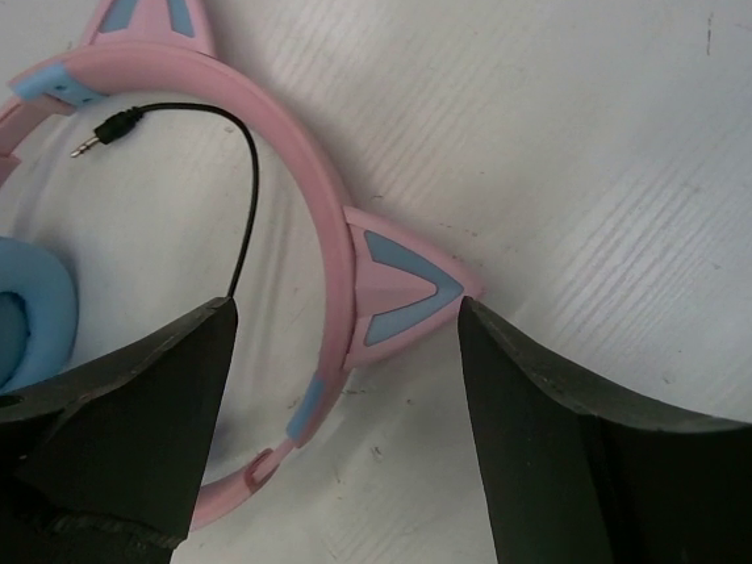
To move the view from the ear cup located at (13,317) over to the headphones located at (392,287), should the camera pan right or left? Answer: right
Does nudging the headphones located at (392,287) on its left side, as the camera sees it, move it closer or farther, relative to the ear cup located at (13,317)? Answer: farther
